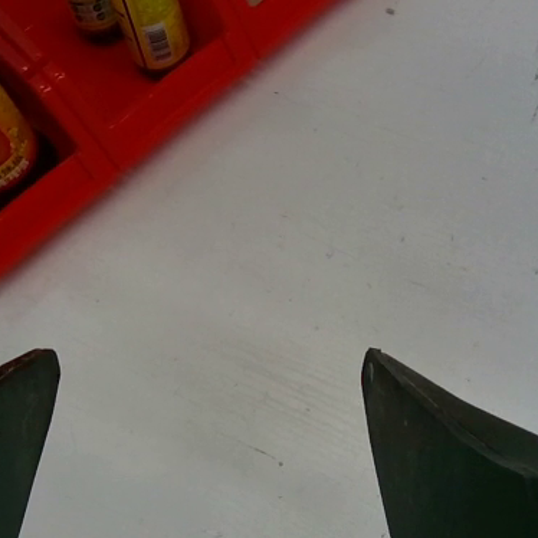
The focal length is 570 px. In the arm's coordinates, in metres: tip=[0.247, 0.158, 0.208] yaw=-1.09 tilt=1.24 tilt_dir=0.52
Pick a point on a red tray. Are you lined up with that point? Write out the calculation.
Red tray: pixel (61, 98)
Where the gripper would land if it went straight down: (256, 443)
Error right in the image: about -0.108 m
Error up in the image: about 0.188 m
Image right, in the arm's axes = (cos(yaw), sin(yaw)) = (cos(-1.09), sin(-1.09)) = (0.462, -0.887)
Image up, in the arm's axes = (-sin(yaw), cos(yaw)) = (0.887, 0.462)
Move = error right * image right + error up * image up = -0.108 * (0.462, -0.887) + 0.188 * (0.887, 0.462) = (0.117, 0.183) m
New position = tip + move = (0.247, 0.158) + (0.117, 0.183) = (0.364, 0.341) m
Length of the move = sqrt(0.117^2 + 0.183^2) = 0.217 m
Lined up (within 0.02 m)? 0.217 >= 0.02, so no
